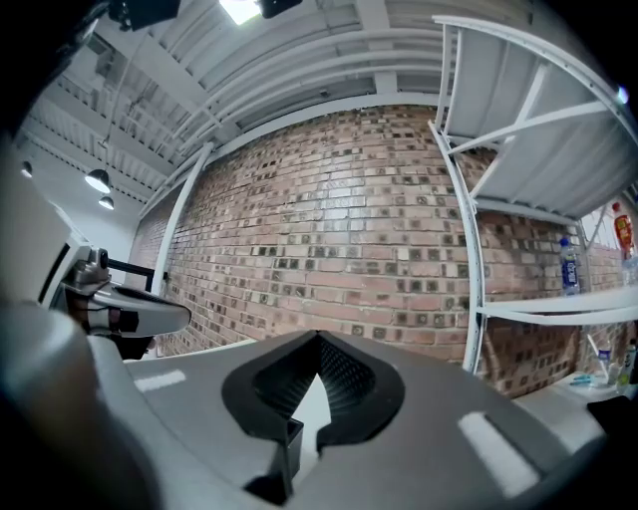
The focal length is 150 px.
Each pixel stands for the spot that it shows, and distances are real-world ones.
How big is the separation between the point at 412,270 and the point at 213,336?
1106mm

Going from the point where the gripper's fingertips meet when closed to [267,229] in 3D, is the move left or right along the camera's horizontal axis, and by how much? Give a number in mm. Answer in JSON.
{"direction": "left", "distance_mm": 281}

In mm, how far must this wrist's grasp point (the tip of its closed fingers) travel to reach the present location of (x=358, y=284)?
491

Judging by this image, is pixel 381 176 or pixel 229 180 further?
pixel 229 180

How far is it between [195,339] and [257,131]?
1937 mm

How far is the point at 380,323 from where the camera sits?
50.2cm

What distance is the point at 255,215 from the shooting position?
862 millimetres

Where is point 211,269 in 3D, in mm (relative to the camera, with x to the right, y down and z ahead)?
(-726, 101, 882)

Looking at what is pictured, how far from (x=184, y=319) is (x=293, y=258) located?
563mm

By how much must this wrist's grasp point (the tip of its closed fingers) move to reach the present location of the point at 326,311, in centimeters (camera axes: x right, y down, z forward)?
(3.3, 17.4, 47.2)

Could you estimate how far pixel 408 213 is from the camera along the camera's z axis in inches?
22.72

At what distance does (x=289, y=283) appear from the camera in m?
0.665

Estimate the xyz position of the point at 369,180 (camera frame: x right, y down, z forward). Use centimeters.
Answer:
(24.3, -36.4, 68.1)

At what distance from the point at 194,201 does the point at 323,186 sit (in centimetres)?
147.1

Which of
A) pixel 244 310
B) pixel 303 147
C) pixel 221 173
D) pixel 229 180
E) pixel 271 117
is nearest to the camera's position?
pixel 244 310

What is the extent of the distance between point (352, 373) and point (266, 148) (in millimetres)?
1453

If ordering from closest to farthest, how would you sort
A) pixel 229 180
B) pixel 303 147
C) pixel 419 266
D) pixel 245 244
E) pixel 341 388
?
pixel 341 388
pixel 419 266
pixel 245 244
pixel 303 147
pixel 229 180

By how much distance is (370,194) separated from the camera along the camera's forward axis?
658mm

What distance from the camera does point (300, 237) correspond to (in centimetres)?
71.2

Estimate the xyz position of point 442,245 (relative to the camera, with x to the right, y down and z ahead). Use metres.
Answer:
(0.481, -0.035, 0.498)

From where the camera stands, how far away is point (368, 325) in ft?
1.686

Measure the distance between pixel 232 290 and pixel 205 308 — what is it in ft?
0.977

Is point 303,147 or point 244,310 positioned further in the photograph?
point 303,147

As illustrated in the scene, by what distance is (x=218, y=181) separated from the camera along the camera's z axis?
119.9 centimetres

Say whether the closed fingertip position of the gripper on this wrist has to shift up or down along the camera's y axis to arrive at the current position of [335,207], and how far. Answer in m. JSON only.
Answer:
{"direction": "up", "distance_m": 0.276}

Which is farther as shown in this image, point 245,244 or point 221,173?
point 221,173

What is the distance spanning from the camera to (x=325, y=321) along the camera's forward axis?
1.867 feet
